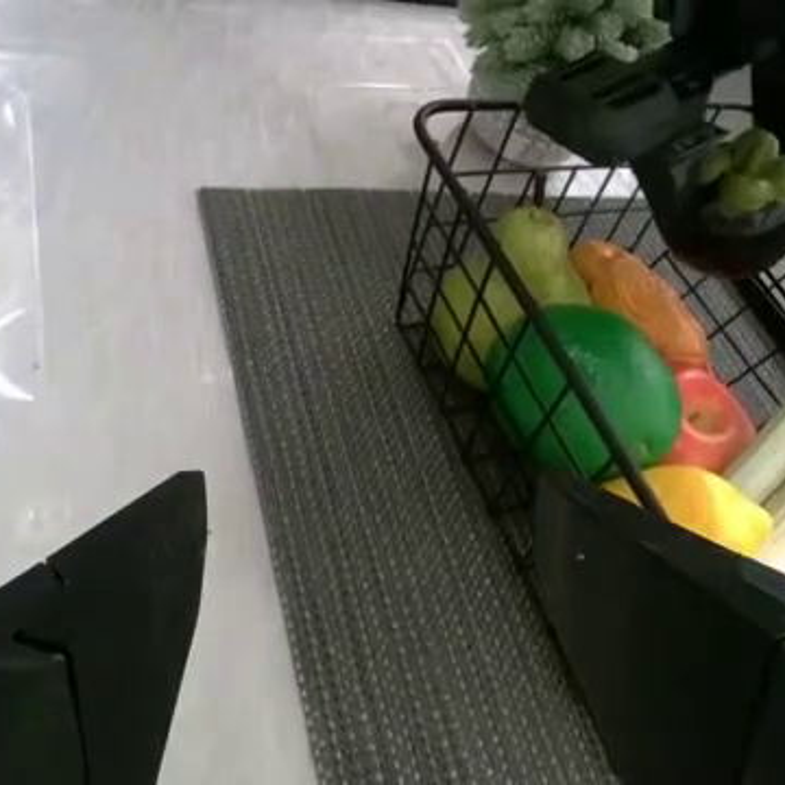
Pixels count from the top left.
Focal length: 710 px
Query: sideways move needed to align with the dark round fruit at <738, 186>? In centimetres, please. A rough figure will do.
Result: right: 17
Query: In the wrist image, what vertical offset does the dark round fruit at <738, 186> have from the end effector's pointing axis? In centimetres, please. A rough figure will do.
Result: up: 3
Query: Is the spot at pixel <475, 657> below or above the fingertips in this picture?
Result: below
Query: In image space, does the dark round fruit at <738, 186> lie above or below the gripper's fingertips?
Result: above
